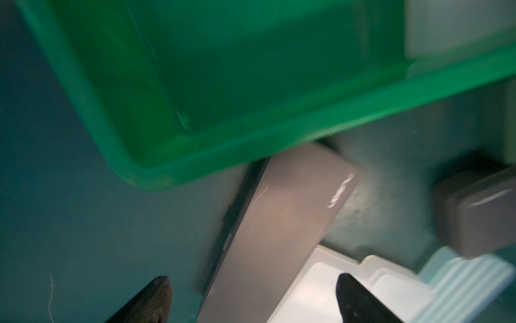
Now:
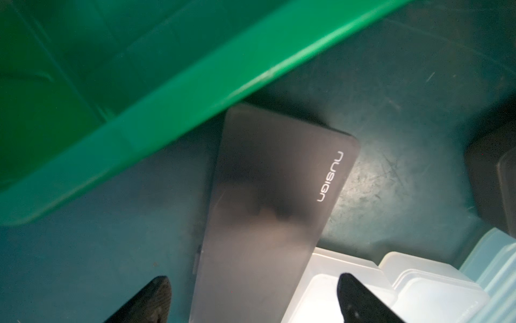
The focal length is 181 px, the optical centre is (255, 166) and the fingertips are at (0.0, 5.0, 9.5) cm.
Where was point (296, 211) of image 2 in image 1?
[311, 213]
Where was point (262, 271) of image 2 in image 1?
[278, 254]
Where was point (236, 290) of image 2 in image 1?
[254, 266]
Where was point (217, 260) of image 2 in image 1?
[246, 239]
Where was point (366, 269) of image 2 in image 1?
[352, 265]
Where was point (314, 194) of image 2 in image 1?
[326, 202]
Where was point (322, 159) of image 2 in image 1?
[337, 177]
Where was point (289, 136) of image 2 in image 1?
[317, 157]
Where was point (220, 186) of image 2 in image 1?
[264, 184]
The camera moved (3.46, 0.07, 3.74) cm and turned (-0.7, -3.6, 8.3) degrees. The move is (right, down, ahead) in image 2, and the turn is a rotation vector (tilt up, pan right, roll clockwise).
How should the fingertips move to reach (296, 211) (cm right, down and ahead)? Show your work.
Same point in image 1: (311, 213)
Lens distortion: small
Without the rotation = (311, 213) rotated by (0.7, 3.6, -8.3) degrees = (330, 202)
Disparity in x = 330 - 296 = 34 px
Pixels from centre = 330 - 255 = 75 px
Depth = (focal length × move right - pixels from centre × move ahead) / disparity = (181 × 3.46 - 75 × 3.74) / 34 = (626.26 - 280.5) / 34 = 345.76 / 34 = 10.2 cm
Right of the camera = (x - centre x) × depth / focal length = (296 - 255) × 10.2 / 181 = 2.3 cm
Down from the camera = (y - centre y) × depth / focal length = (211 - 166) × 10.2 / 181 = 2.5 cm
From the fingertips = (right, down, depth) - fingertips = (2.3, 2.5, 10.2) - (0.0, 5.0, 9.5) = (2.3, -2.5, 0.7) cm
Would closing now pinch that exact spot? no
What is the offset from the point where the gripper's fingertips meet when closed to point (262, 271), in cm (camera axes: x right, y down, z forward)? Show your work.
Same point in image 1: (278, 254)
Lens distortion: small
Without the rotation = (278, 254) rotated by (0.7, 3.6, -8.3) degrees = (302, 247)
Disparity in x = 302 - 262 = 40 px
Pixels from centre = 302 - 255 = 47 px
Depth = (focal length × move right - pixels from centre × move ahead) / disparity = (181 × 3.46 - 47 × 3.74) / 40 = (626.26 - 175.78) / 40 = 450.48 / 40 = 11.3 cm
Right of the camera ≈ 0.5 cm
Down from the camera ≈ 6.2 cm
From the fingertips = (right, down, depth) - fingertips = (0.5, 6.2, 11.3) - (0.0, 5.0, 9.5) = (0.5, 1.2, 1.8) cm
Would closing now pinch that exact spot? maybe
